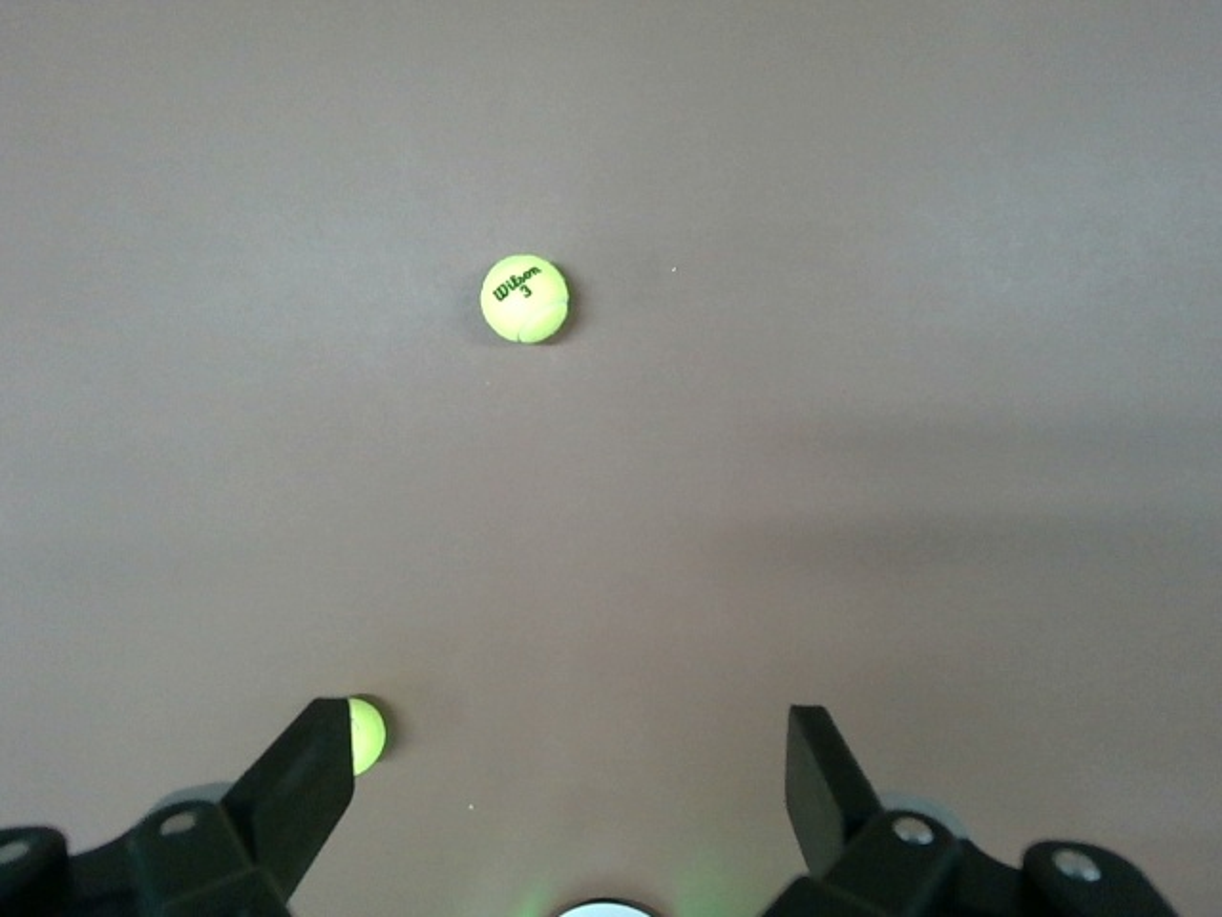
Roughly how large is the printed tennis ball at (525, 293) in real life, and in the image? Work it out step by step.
True size ≈ 6.8 cm
Endpoints: (525, 255), (525, 342)
Size in pixels = 342 − 255 = 87 px
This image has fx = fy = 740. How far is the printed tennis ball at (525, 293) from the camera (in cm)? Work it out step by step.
Depth = focal length × true size / size in pixels = 740 × 6.8 / 87 = 57.8 cm
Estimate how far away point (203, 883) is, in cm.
9.0
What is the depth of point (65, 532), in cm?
67.9
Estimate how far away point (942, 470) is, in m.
0.635
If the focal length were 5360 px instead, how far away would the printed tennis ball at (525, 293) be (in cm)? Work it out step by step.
Depth = focal length × true size / size in pixels = 5360 × 6.8 / 87 = 418.9 cm
